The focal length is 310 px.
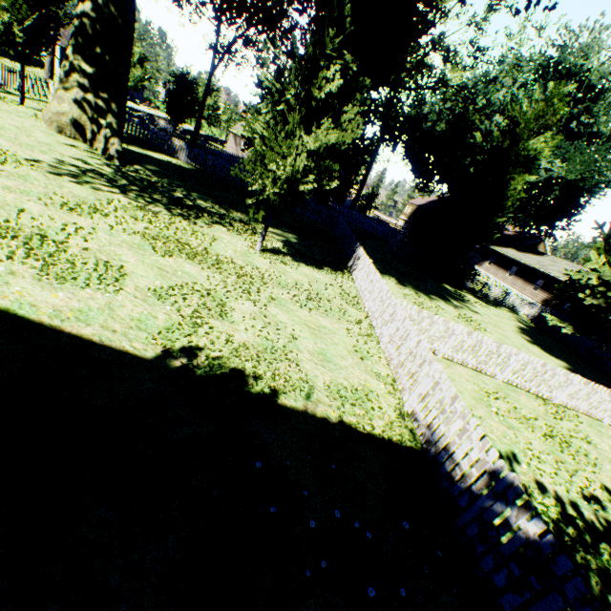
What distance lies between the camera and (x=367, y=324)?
33.3ft

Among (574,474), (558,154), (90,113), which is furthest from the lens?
(558,154)

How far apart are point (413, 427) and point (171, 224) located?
31.3 ft

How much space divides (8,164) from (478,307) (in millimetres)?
25610

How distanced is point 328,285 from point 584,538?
918cm

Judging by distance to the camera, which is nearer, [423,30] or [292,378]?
[292,378]

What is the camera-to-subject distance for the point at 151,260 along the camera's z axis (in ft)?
25.5

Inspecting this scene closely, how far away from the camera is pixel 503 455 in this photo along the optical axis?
6.82 meters

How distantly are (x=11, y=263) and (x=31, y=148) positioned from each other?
904 cm

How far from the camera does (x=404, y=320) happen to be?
27.1 ft

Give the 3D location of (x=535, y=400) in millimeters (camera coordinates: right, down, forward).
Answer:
(8021, 3318, 10672)

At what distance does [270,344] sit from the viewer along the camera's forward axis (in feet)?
22.2

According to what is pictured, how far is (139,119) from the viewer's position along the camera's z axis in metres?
32.6

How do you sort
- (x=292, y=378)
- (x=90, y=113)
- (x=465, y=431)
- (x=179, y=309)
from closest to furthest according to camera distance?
(x=465, y=431)
(x=292, y=378)
(x=179, y=309)
(x=90, y=113)

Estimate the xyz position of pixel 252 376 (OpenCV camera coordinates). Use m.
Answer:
(-0.96, 1.29, 5.56)

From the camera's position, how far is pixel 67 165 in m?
11.4

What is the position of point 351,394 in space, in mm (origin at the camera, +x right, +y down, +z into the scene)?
(953, 1836, 6285)

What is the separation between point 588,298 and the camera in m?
15.1

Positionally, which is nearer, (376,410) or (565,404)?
(376,410)

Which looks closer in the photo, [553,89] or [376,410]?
[376,410]

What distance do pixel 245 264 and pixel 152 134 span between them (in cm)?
1855

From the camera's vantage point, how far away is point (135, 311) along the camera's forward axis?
5781 millimetres

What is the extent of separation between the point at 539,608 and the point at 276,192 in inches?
429
